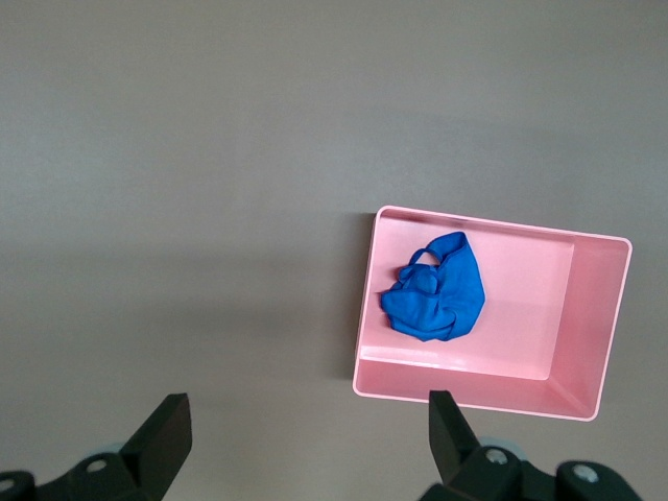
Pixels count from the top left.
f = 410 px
> Point (379,401) is how far from the camera?
Approx. 61.8cm.
> Depth of point (114,284) from the viewer?
Approx. 58.9cm.
> For this image, determine the depth of point (533,425).
Approx. 62.7cm.
> i need the depth for point (113,221)
Approx. 57.8cm.
> Find the depth of point (119,446).
Approx. 61.6cm.
> Quick one: depth of point (266,374)?
Approx. 60.9cm.
